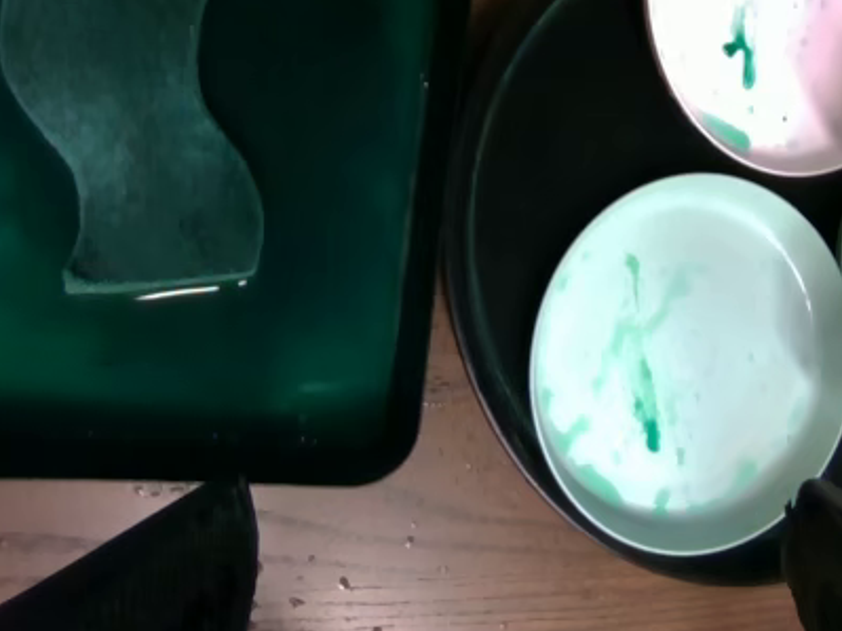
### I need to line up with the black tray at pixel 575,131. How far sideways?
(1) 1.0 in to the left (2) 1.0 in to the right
(2)

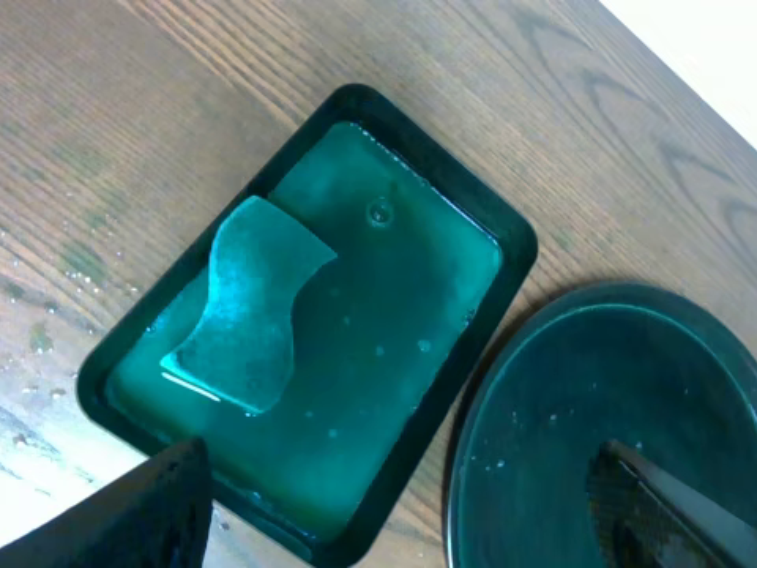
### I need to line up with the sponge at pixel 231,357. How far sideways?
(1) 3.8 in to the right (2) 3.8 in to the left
(2)

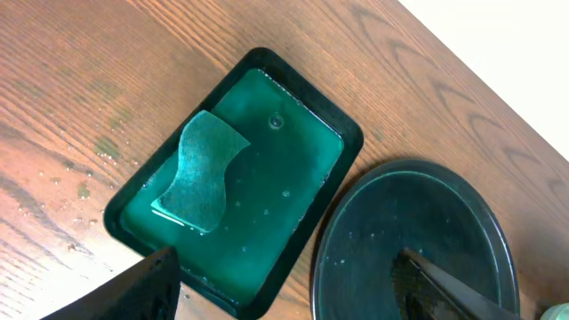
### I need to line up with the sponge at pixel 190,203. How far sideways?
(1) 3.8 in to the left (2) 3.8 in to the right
(1)

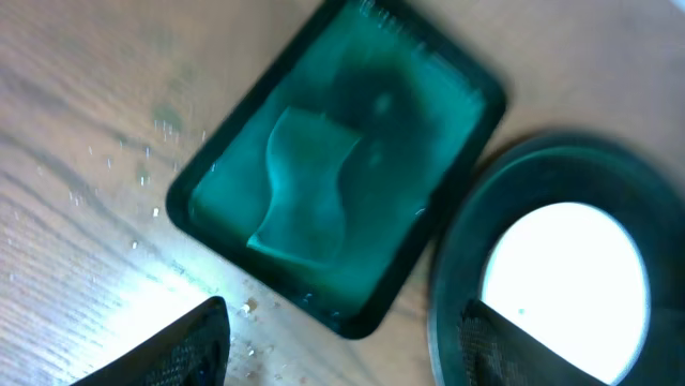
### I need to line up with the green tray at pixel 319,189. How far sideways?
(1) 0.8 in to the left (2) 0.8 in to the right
(1)

